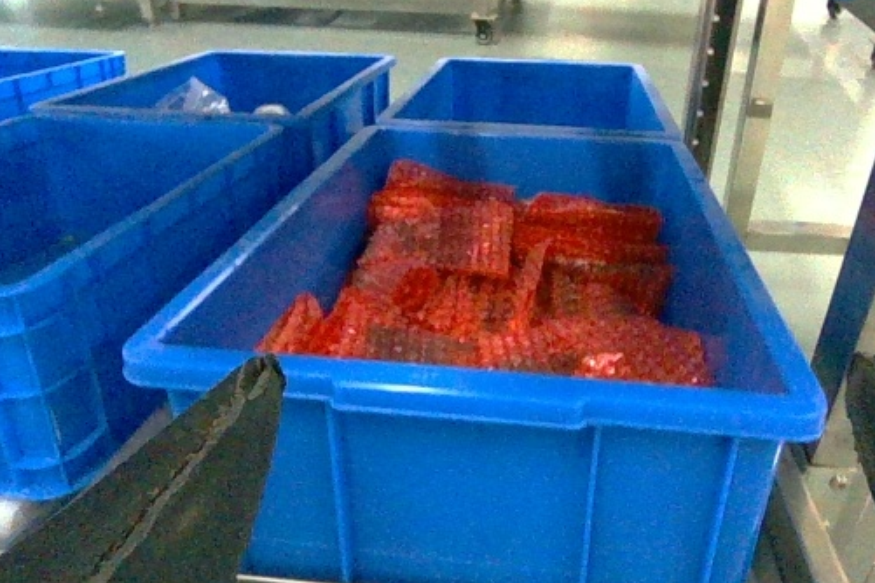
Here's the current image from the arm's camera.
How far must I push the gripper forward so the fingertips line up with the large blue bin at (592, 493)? Approx. 16.4 cm
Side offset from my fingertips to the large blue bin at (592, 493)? Right by 3.8 cm
